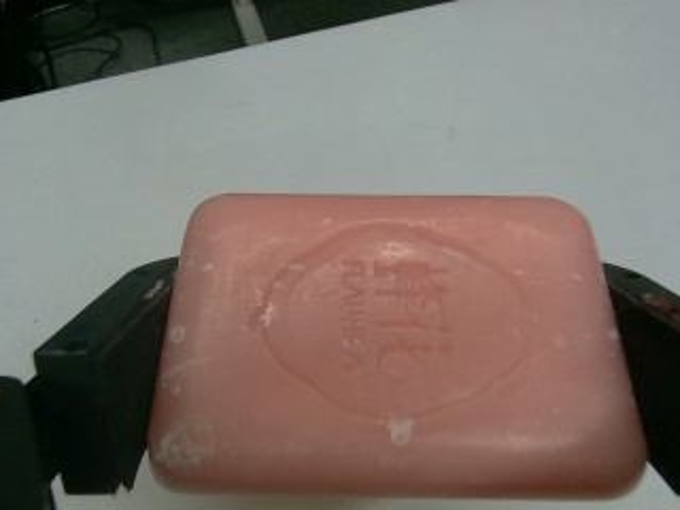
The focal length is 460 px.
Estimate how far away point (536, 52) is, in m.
0.308
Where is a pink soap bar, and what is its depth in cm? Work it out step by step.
Position in the image: (392, 351)
Opposite edges: (167, 343), (620, 348)
Span in the image = sqrt((620 - 167)**2 + (348 - 343)**2) = 453 px
Physical span ~ 7.2 cm
Depth = focal length * physical span / span in the image = 460 * 7.2 / 453 = 7.3 cm
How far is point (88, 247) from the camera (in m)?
0.231
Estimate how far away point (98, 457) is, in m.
0.065
